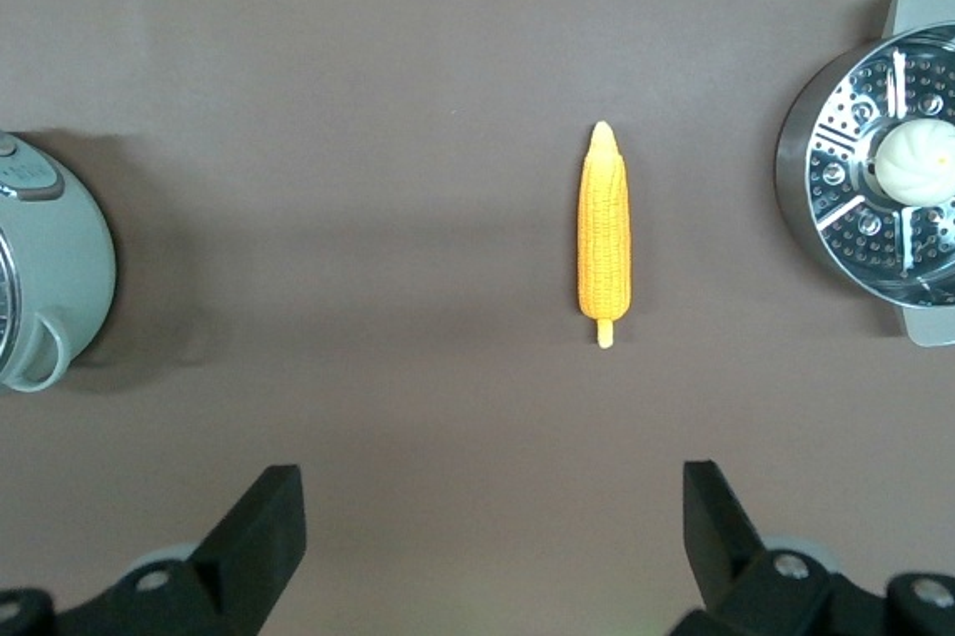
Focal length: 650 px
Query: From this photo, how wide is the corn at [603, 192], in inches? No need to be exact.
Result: 2 inches
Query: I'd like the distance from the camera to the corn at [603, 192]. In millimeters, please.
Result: 586 millimeters
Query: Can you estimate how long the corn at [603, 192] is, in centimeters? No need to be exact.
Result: 21 centimeters
